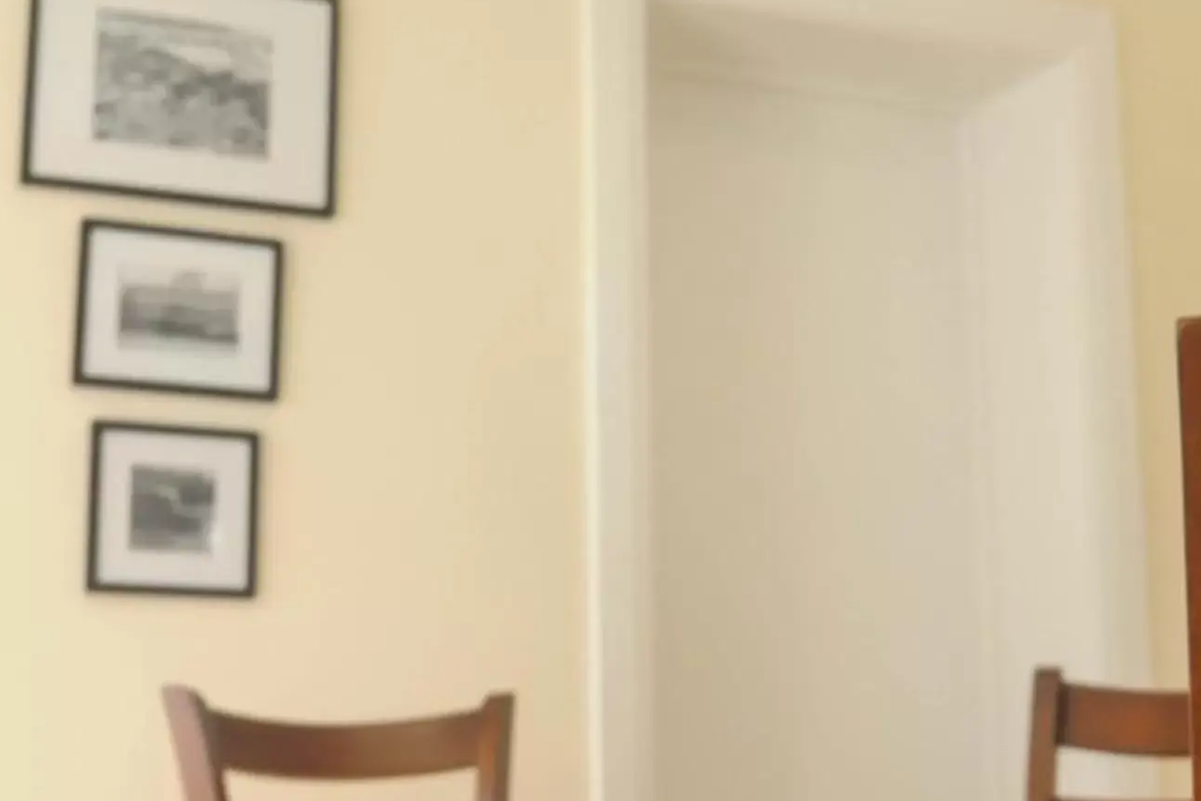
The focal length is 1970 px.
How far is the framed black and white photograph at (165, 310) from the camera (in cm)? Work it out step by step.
Edge pixels: (76, 306), (282, 306)
Physical span ≈ 29.4 cm
Apparent span = 282 - 76 = 206 px
Depth = focal length × physical span / apparent span = 1970 × 29.4 / 206 = 281.2 cm
